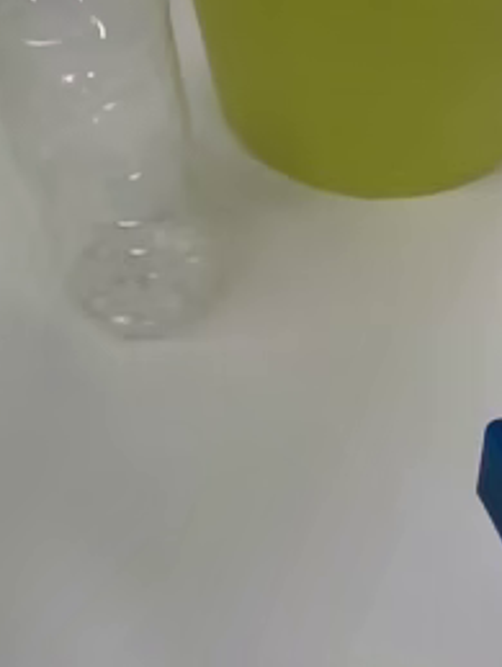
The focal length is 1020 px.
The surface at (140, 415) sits forty centimetres from the camera.
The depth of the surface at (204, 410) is forty centimetres.
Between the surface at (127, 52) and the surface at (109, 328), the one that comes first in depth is the surface at (127, 52).
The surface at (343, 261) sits forty-four centimetres from the camera.
